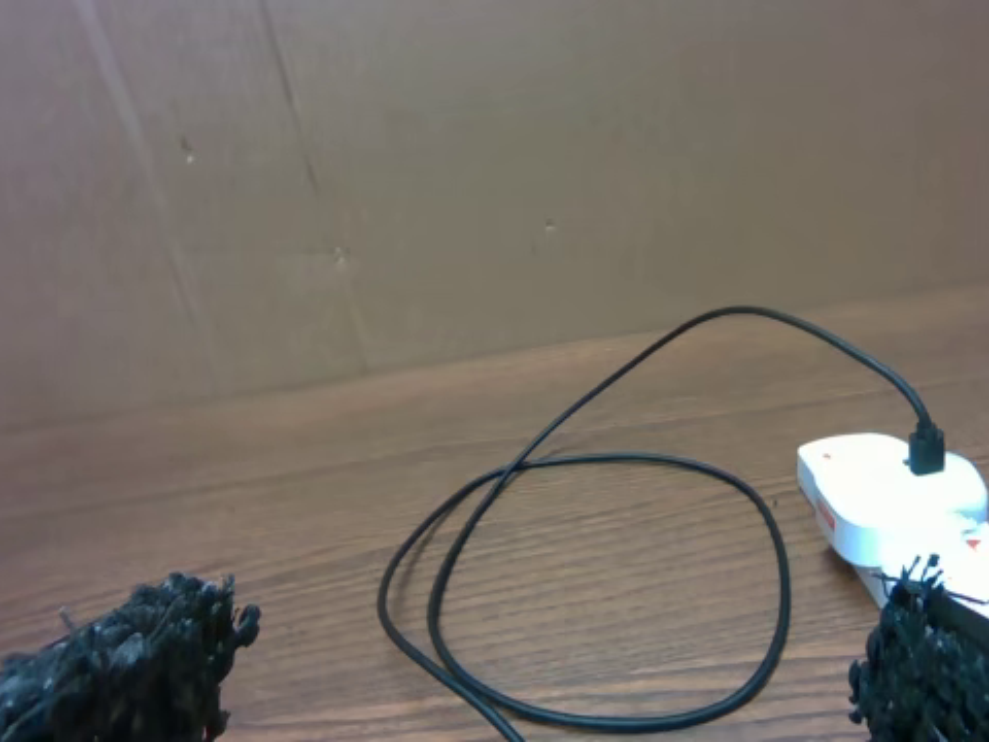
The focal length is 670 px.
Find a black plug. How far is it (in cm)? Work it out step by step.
Pixel: (928, 435)
Endpoints: (927, 421), (927, 473)
Span in the image = 473 - 421 = 52 px
True span ≈ 2.4 cm
Distance = focal length × true span / span in the image = 670 × 2.4 / 52 = 30.9 cm
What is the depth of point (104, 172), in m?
0.571
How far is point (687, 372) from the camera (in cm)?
56.3
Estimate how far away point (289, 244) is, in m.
0.599
